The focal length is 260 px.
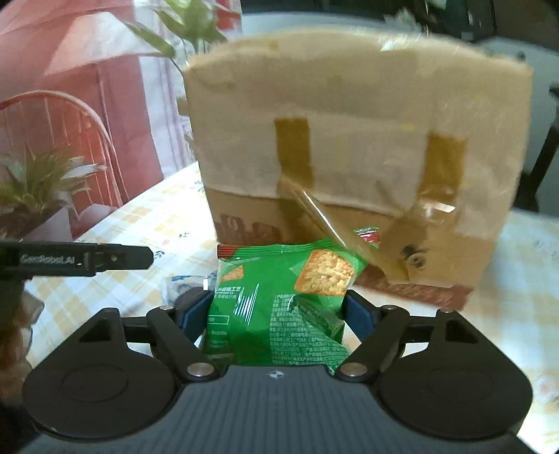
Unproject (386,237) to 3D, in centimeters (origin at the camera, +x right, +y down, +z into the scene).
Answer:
(8.5, 0.5, 19.2)

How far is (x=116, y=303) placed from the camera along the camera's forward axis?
0.820 feet

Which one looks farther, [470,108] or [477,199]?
[477,199]

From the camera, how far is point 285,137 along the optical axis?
0.617 ft

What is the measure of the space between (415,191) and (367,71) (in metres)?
0.086

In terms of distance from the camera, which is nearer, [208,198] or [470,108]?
[470,108]

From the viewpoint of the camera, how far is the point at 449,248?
16.7 centimetres

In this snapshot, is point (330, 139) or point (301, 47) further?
point (330, 139)

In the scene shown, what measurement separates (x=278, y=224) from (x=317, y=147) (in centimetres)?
8.9

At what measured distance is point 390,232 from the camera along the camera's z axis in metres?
0.188

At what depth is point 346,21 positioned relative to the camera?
0.935 meters

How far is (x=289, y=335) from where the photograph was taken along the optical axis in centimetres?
10.2

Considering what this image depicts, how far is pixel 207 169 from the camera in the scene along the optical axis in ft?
0.837

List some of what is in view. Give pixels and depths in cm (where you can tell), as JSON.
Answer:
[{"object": "potted plant", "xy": [42, 182]}, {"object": "green snack packet", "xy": [280, 307], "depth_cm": 10.9}, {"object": "tall box", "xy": [349, 140], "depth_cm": 16.5}]

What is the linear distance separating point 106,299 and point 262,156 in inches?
9.58

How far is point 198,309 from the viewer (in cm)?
10.4

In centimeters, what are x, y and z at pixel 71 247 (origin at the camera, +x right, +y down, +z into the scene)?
(-17.6, 1.4, 17.2)

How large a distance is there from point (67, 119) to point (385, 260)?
1.806ft
